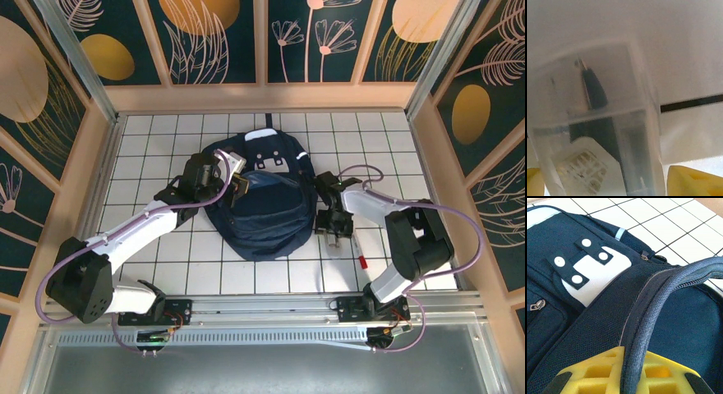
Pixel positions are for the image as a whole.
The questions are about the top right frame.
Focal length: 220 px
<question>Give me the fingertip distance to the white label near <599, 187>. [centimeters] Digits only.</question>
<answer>0.9</answer>
